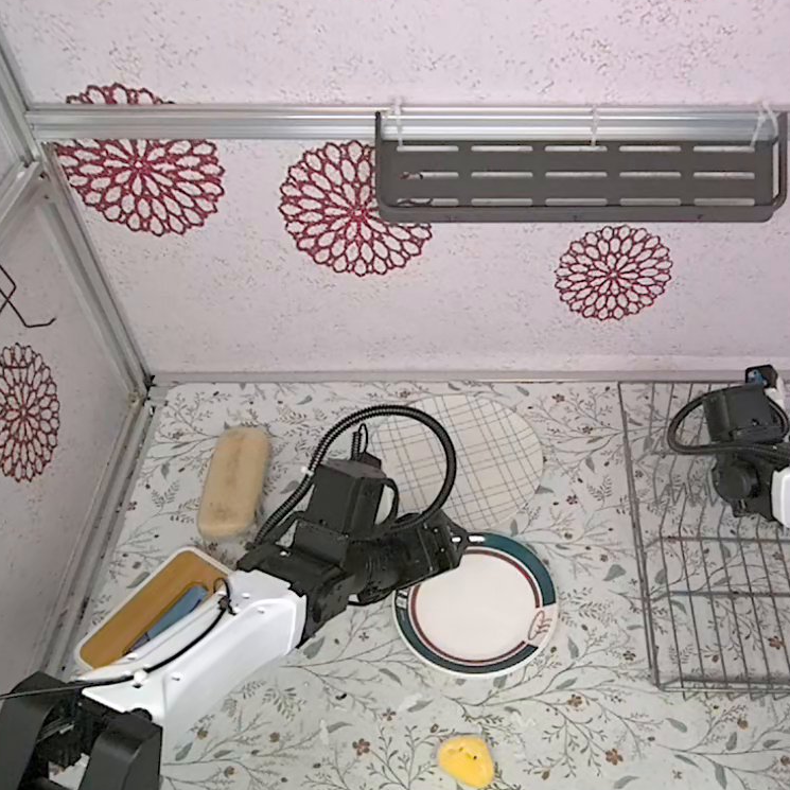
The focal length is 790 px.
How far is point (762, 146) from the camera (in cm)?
94.7
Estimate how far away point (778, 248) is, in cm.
111.8
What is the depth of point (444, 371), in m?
1.268
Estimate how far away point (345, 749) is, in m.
0.880
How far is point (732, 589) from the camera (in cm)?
99.7
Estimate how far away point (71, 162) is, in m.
0.989
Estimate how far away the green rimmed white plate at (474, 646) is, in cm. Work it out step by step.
Endpoints: (408, 646), (540, 646)
Actual size ≈ 15.5 cm
Size in pixels = 540 - 408 = 132 px
Depth = focal length * actual size / size in pixels = 790 * 15.5 / 132 = 92.8 cm
